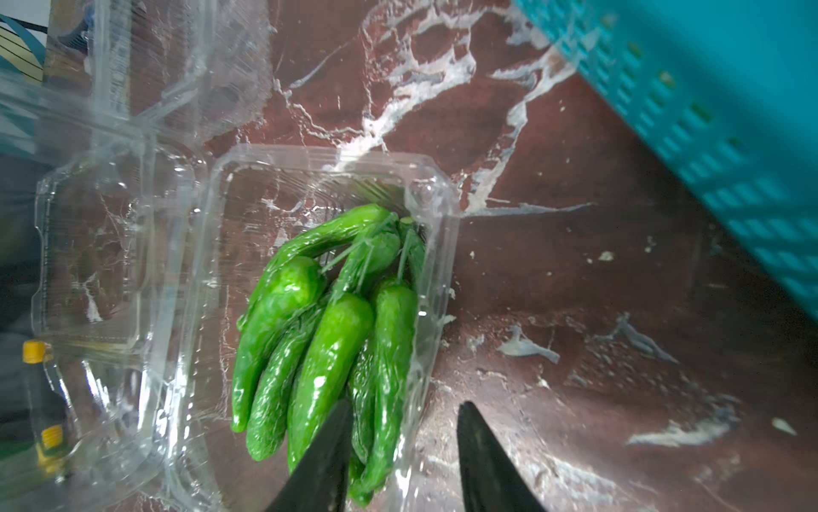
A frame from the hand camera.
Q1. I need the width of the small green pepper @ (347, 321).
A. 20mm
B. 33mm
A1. A.

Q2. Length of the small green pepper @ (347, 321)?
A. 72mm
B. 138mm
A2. A.

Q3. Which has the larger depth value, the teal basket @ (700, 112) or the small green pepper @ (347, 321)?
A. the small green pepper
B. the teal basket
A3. A.

